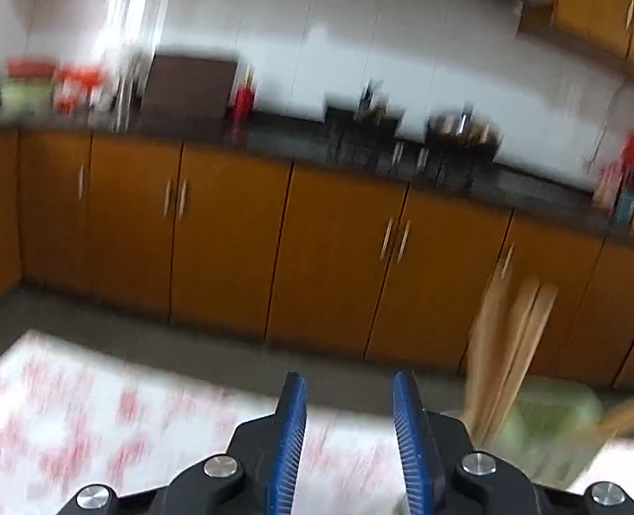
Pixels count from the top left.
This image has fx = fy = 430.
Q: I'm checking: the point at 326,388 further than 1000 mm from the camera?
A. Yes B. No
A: A. Yes
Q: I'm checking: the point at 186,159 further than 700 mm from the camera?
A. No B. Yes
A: B. Yes
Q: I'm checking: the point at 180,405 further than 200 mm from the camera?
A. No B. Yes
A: B. Yes
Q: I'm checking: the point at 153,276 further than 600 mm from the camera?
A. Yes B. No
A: A. Yes
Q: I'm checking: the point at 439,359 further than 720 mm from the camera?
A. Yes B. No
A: A. Yes
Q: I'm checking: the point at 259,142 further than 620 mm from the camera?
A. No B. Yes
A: B. Yes
